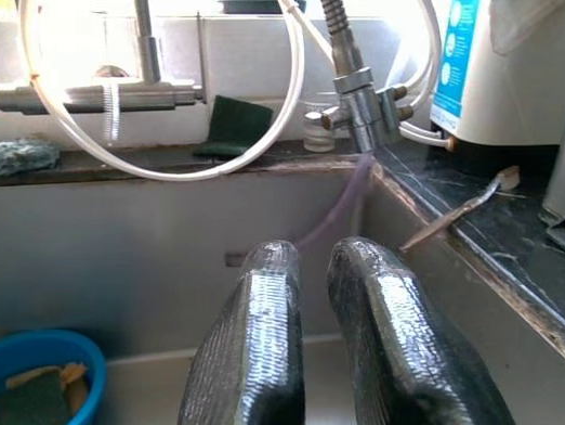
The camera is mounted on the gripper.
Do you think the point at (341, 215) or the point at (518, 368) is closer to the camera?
the point at (518, 368)
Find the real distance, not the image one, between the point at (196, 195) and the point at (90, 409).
21.0 centimetres
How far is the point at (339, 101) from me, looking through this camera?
27.7 centimetres
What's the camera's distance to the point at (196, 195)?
41.2 centimetres
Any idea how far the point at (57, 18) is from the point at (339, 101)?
26.2 centimetres
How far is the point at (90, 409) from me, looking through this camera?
36.6 centimetres
